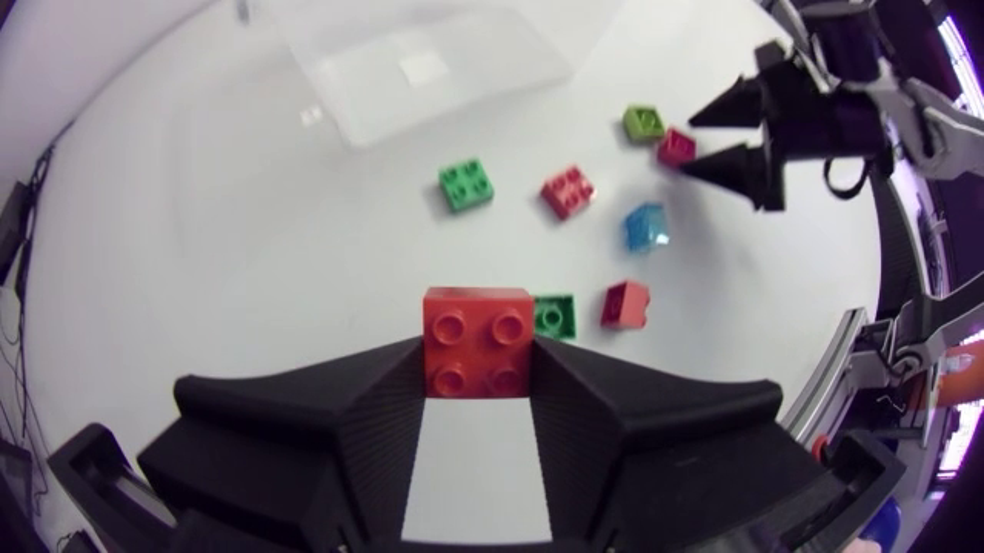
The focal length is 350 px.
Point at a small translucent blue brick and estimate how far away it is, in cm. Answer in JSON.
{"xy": [648, 231], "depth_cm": 23.9}
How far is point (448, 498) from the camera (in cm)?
20.4
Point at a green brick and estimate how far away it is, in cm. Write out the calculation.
Position in the image: (466, 185)
Edge pixels: (443, 192), (486, 178)
Apparent span = √((486 - 443)² + (192 - 178)²) = 45 px
Physical span ≈ 3.3 cm
Distance from the camera = focal length × physical span / apparent span = 350 × 3.3 / 45 = 25.7 cm
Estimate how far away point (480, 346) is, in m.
0.097
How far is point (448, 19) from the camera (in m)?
0.321
